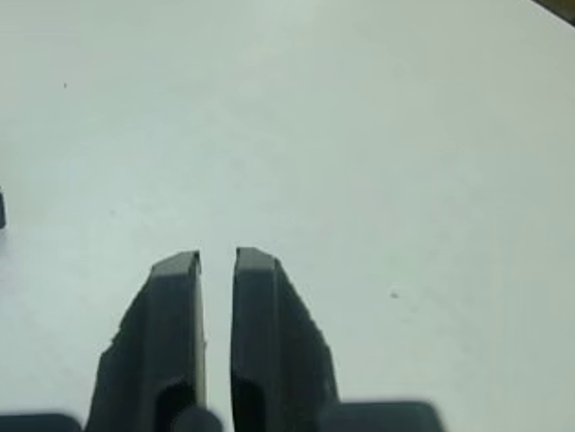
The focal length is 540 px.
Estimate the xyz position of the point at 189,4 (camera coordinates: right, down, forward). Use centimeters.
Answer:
(-6.6, -13.9, 37.4)

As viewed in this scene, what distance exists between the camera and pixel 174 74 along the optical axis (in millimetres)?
318

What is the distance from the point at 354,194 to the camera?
0.296m

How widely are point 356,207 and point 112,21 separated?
186 millimetres

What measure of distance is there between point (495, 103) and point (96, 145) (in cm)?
27.9

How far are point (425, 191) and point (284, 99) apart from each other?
97 millimetres

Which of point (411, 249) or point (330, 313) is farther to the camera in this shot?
point (411, 249)

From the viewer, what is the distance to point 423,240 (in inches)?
11.33

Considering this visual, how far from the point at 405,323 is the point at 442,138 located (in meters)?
0.151

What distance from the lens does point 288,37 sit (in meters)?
0.383

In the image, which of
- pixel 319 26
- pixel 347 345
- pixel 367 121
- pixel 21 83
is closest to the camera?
pixel 347 345

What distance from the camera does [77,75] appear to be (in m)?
0.291

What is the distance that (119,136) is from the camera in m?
0.269

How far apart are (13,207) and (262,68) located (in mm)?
184

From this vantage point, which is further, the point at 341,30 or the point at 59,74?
the point at 341,30

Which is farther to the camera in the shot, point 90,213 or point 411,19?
point 411,19

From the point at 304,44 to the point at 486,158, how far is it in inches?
5.42

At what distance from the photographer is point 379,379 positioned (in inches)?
8.72

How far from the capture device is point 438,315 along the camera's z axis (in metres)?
0.256

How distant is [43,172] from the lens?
237mm

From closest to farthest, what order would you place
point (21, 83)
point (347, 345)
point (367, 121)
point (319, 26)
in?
point (347, 345)
point (21, 83)
point (367, 121)
point (319, 26)

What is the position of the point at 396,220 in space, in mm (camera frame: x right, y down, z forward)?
(55, 3, 292)

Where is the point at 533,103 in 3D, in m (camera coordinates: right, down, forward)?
(0.172, -0.077, 0.424)
